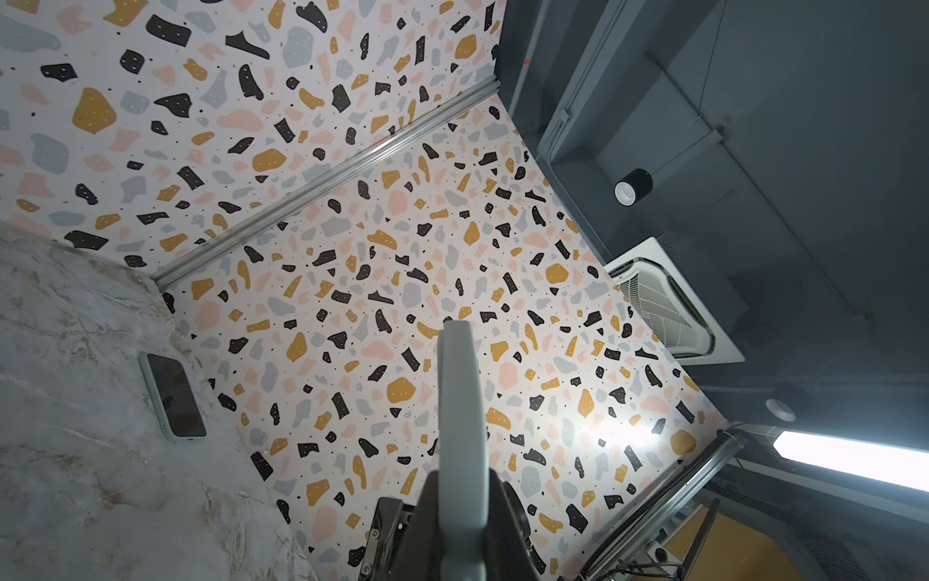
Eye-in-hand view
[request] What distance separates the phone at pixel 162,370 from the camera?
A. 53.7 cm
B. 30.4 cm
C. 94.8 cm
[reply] A.
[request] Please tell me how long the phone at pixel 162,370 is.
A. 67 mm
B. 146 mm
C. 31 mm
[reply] B.
